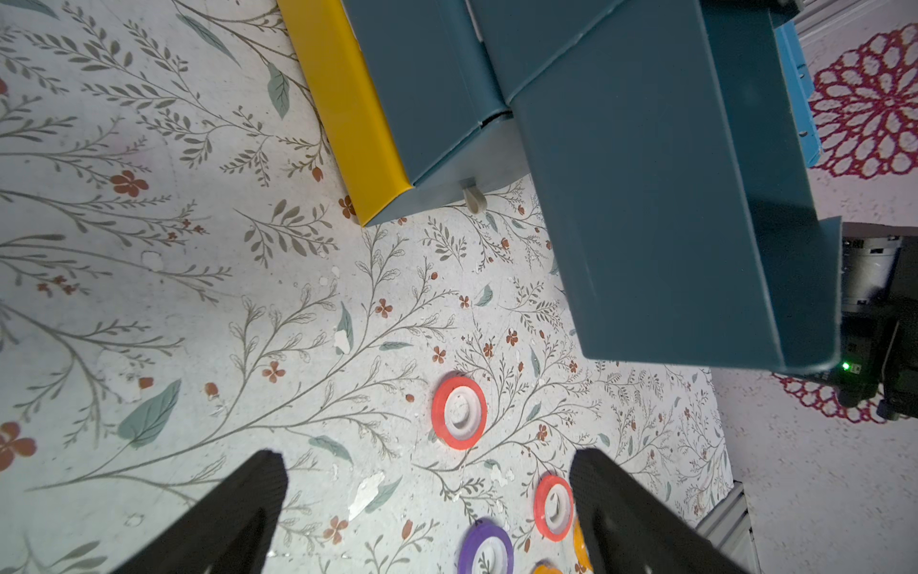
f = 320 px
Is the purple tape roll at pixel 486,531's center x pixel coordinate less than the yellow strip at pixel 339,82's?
No.
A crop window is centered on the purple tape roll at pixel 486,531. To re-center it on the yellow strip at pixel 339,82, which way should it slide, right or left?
Left.
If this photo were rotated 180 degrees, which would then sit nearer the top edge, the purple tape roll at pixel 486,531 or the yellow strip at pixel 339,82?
The purple tape roll.
